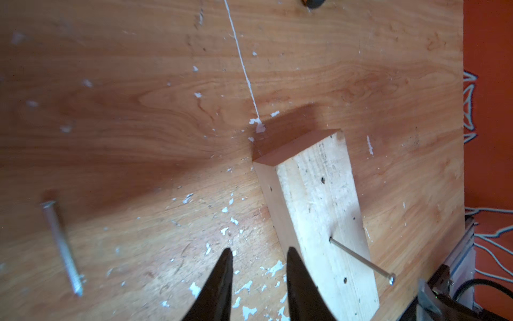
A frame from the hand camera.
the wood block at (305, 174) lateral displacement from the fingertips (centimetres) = 4 to the right
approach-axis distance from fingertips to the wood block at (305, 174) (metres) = 0.06
